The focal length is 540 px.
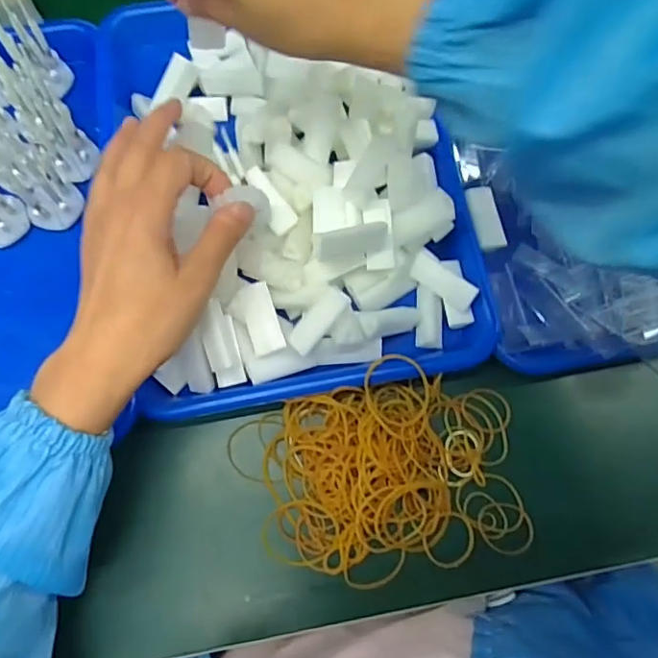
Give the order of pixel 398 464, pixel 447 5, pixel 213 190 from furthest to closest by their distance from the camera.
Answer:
pixel 398 464
pixel 213 190
pixel 447 5

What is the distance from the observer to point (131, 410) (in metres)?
0.333

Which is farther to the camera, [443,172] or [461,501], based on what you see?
[443,172]

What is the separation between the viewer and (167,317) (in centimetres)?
27.2

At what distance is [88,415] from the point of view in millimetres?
253

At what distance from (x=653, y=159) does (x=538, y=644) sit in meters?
0.208

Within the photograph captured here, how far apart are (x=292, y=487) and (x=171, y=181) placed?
0.202 m

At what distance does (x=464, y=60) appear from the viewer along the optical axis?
7.71 inches

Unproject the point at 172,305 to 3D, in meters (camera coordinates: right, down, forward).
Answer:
(-0.080, -0.012, 0.272)

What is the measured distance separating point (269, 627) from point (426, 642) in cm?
13.0

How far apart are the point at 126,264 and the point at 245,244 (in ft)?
0.351

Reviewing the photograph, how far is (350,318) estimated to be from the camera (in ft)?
1.105

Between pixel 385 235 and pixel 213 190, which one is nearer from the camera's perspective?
pixel 213 190

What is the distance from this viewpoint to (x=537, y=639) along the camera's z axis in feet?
0.823

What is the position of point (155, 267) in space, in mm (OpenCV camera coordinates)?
(-87, -31, 267)

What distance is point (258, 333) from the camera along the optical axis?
0.340 metres

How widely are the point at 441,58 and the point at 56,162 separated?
0.298 metres

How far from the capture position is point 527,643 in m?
0.245

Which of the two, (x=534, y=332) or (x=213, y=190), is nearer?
(x=213, y=190)

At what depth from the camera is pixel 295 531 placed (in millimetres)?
343

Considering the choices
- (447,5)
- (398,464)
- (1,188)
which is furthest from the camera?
(1,188)

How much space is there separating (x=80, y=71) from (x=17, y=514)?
35.3 centimetres

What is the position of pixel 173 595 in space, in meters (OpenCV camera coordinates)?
(-0.097, 0.165, 0.336)
